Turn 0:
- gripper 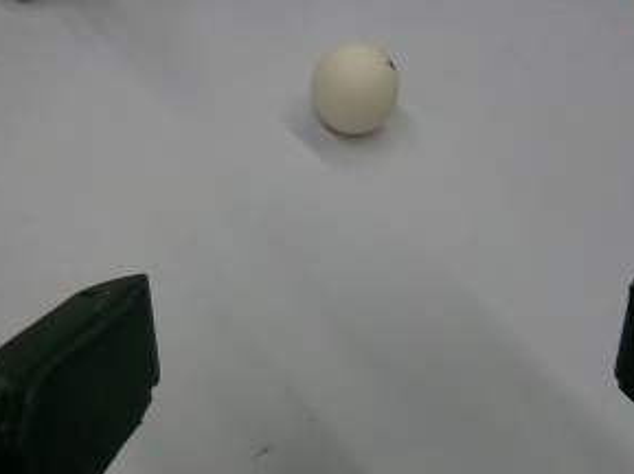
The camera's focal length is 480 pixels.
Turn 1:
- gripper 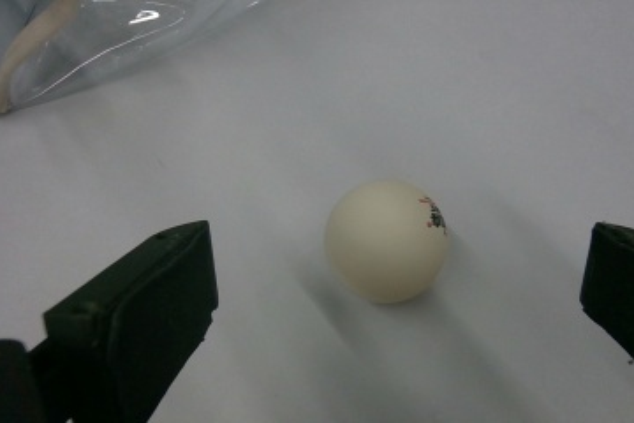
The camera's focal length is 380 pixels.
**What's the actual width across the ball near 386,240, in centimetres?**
3.9 cm

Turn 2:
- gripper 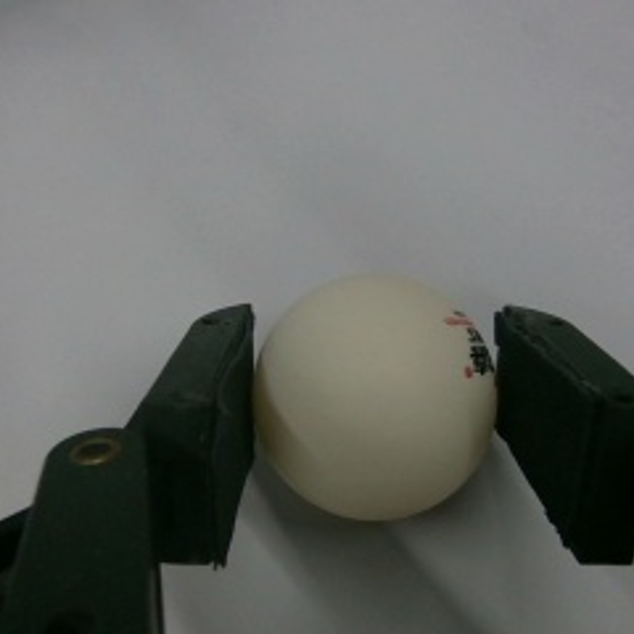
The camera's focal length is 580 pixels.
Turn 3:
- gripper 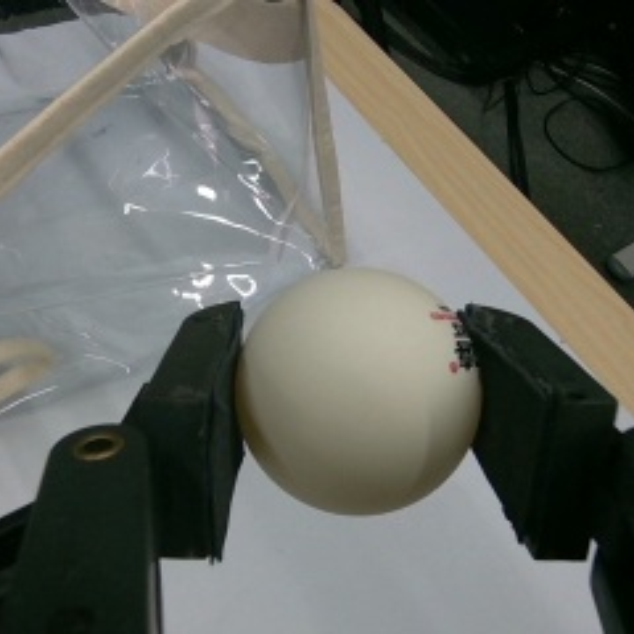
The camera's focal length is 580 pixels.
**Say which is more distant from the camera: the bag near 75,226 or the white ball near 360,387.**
the bag

